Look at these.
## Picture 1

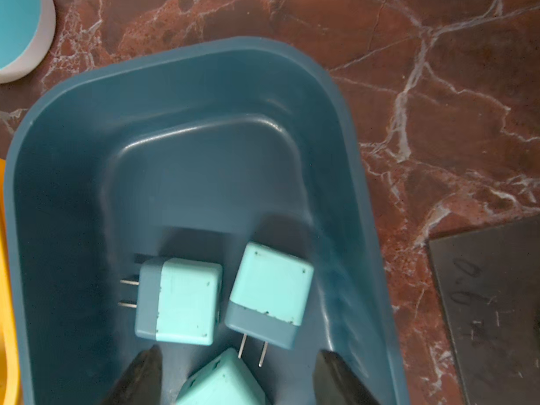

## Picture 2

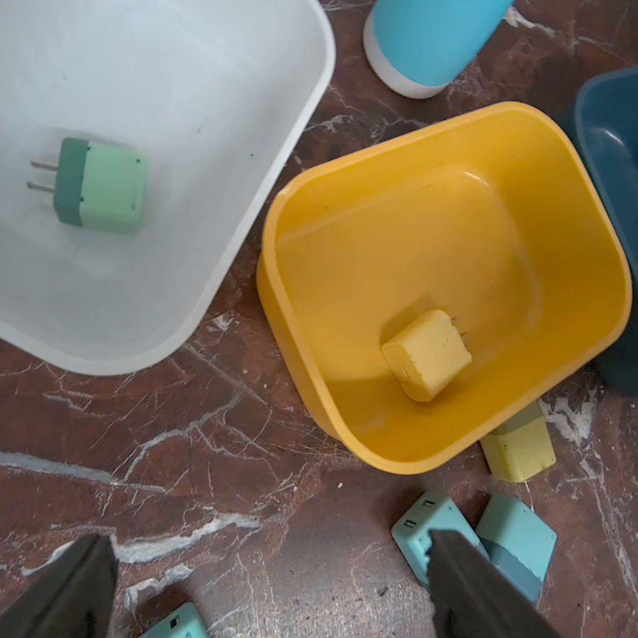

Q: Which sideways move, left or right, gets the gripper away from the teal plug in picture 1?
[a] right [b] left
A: a
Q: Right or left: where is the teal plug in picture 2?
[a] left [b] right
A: a
